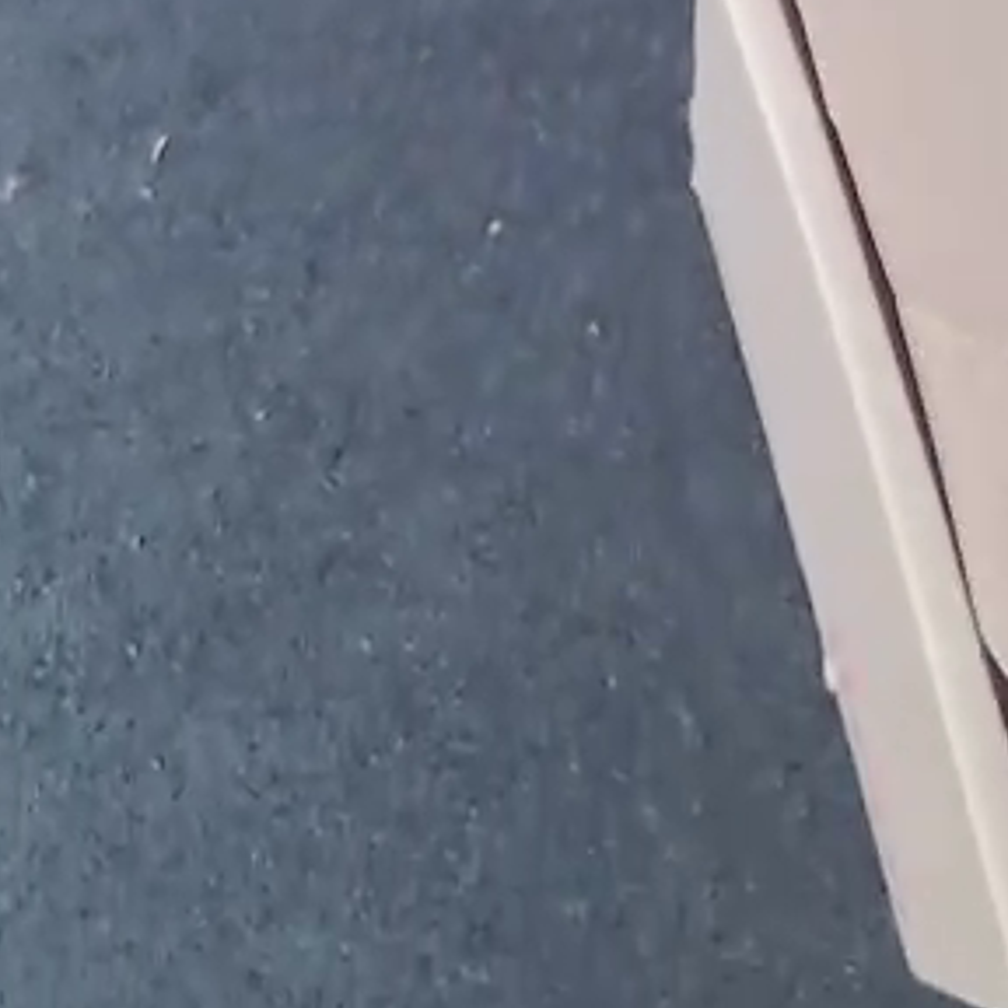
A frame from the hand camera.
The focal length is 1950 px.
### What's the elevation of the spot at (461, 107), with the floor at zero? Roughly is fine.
about 0 centimeters

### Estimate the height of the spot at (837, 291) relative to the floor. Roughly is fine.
about 9 centimeters

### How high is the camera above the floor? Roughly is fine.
about 28 centimeters

